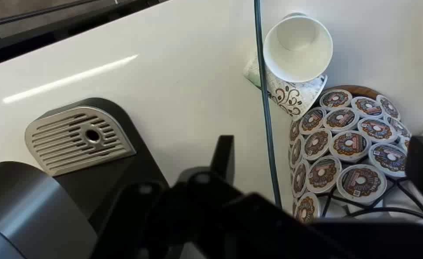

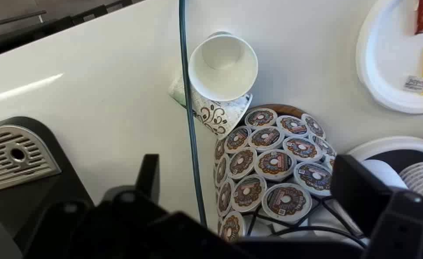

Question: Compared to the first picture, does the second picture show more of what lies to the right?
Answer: Yes

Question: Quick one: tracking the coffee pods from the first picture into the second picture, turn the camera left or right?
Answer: Left

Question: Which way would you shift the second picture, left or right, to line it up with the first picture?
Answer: Right

